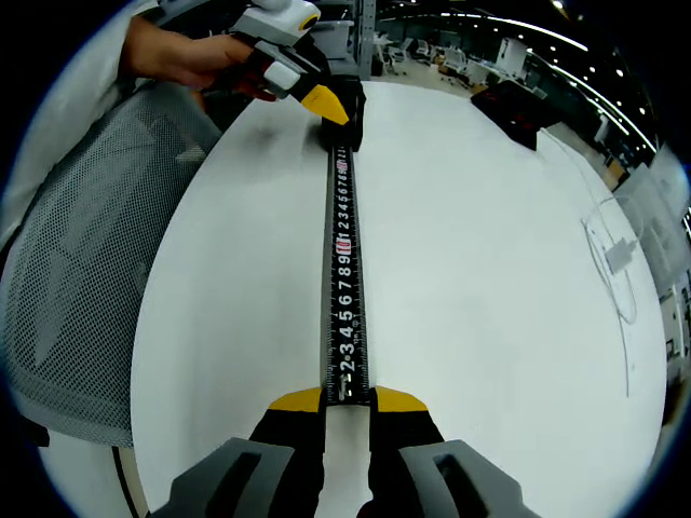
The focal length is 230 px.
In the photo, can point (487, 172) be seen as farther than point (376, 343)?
Yes

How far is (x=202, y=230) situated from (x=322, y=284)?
134mm

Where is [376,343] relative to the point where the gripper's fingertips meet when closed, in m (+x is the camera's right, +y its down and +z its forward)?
(0.014, -0.016, 0.018)

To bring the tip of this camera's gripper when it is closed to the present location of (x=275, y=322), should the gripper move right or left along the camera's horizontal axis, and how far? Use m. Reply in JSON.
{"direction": "left", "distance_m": 0.053}

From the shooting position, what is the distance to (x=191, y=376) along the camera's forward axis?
0.124 m

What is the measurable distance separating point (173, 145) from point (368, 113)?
1.036ft

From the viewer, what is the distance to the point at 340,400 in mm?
107

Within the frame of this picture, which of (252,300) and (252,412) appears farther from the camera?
(252,300)

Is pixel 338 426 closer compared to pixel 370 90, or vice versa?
pixel 338 426

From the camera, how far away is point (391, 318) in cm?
15.1

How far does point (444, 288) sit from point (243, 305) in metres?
0.147

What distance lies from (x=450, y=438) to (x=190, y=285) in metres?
0.226

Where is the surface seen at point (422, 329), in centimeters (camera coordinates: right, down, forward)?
(5.0, 3.8, 14.7)

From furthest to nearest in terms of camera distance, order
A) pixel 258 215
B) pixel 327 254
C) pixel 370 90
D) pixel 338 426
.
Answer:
1. pixel 370 90
2. pixel 258 215
3. pixel 327 254
4. pixel 338 426

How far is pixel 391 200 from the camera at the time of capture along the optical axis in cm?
20.4

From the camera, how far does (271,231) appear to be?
0.182 metres

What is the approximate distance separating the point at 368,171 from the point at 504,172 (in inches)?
7.79

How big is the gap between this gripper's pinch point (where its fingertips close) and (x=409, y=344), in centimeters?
4.3

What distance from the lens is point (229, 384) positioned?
125mm

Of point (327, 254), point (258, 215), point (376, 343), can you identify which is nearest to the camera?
point (376, 343)

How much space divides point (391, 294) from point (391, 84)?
566 millimetres

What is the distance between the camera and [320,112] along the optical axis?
0.611 feet

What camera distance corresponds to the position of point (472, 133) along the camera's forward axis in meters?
0.297

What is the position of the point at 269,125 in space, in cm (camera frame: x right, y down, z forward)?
(-12.8, -23.9, 29.6)

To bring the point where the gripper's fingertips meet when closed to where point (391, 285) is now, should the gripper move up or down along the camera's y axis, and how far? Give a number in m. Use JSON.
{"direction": "up", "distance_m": 0.054}

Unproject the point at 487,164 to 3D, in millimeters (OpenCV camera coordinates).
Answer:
(191, -151, 247)

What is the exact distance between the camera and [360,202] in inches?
8.05
